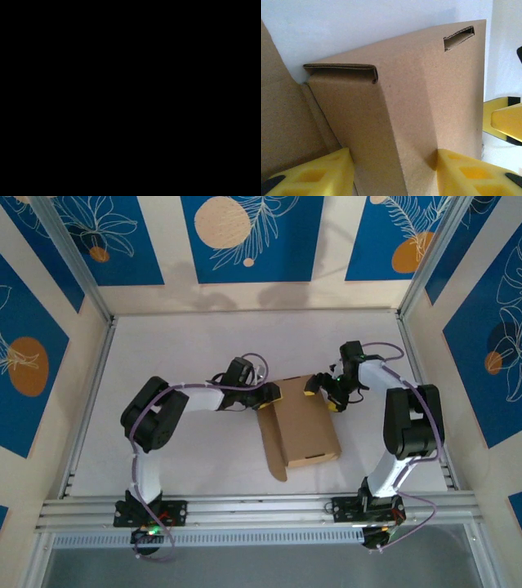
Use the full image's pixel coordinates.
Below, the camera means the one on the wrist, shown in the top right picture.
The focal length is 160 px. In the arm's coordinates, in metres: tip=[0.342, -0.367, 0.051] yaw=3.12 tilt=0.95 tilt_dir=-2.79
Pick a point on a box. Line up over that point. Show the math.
Box: at (424, 90)
Going straight down, the gripper lands at: (394, 157)
Error right in the image ≈ -0.006 m (as if seen from straight overhead; perspective puts the point's pixel right of the landing spot)
Error up in the image ≈ 0.041 m
Image right, in the arm's axes = (cos(yaw), sin(yaw)) = (cos(3.12), sin(3.12)) = (-1.000, 0.022)
Image up, in the arm's axes = (-sin(yaw), cos(yaw)) = (-0.022, -1.000)
Move = error right × image right + error up × image up = -0.006 × (-1.000, 0.022) + 0.041 × (-0.022, -1.000) = (0.005, -0.041) m
Target = tip + move = (0.342, -0.367) + (0.005, -0.041) = (0.347, -0.408) m
Distance to move = √(0.005² + (-0.041)²) = 0.041 m
Lined up before moving (within 0.02 m)? 0.041 ≥ 0.02, so no
